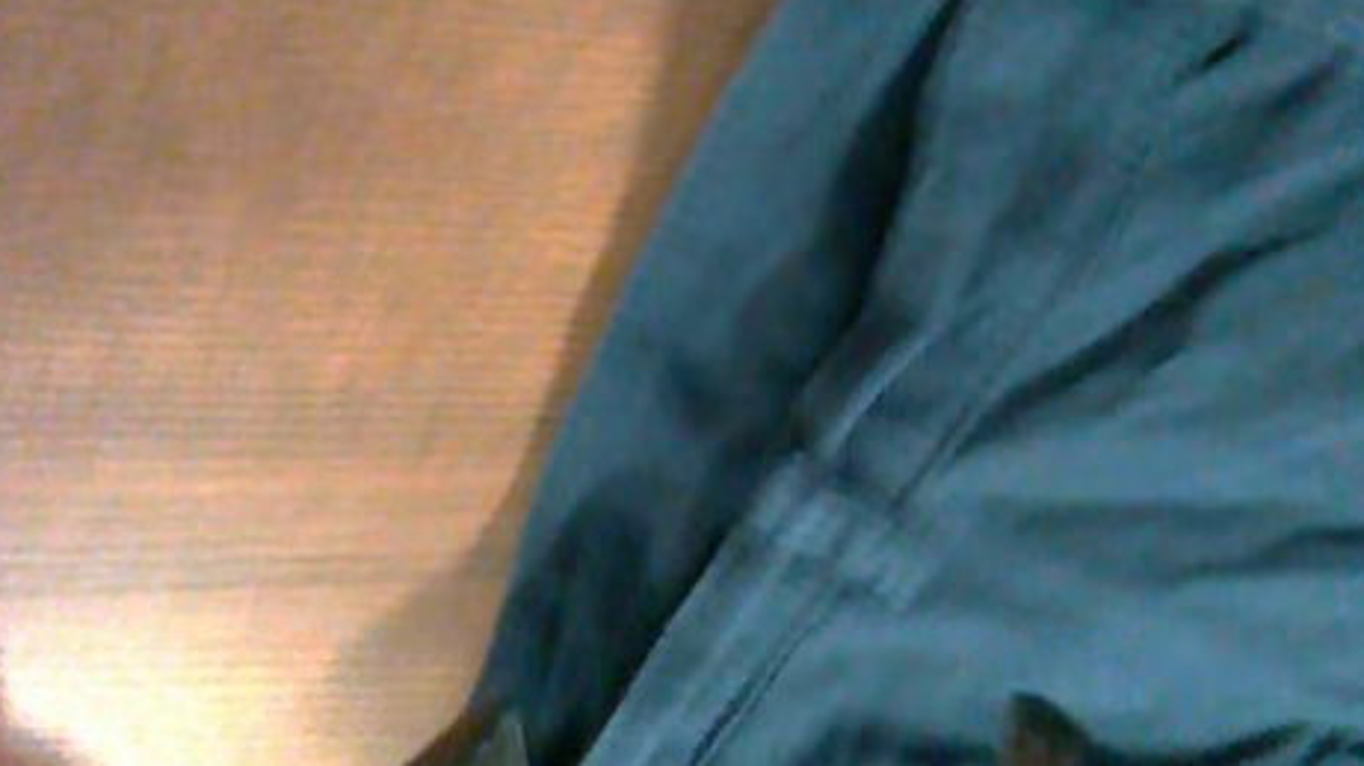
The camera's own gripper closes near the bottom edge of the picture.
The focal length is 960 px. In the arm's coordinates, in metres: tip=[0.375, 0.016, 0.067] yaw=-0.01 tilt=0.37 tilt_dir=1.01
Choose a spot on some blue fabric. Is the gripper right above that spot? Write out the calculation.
Blue fabric: at (1143, 400)
Where the gripper would land: (684, 551)
Error right in the picture ≈ 0.082 m
Error up in the picture ≈ 0.024 m
Picture right, in the arm's axes = (cos(yaw), sin(yaw)) = (cos(-0.01), sin(-0.01)) = (1.000, -0.010)
Picture up, in the arm's axes = (-sin(yaw), cos(yaw)) = (0.010, 1.000)
Move = error right · picture right + error up · picture up = 0.082 · (1.000, -0.010) + 0.024 · (0.010, 1.000) = (0.082, 0.023) m
New position = tip + move = (0.375, 0.016) + (0.082, 0.023) = (0.457, 0.039) m
Length of the move = √(0.082² + 0.023²) = 0.085 m
Lined up (within 0.02 m)? 0.085 ≥ 0.02, so no
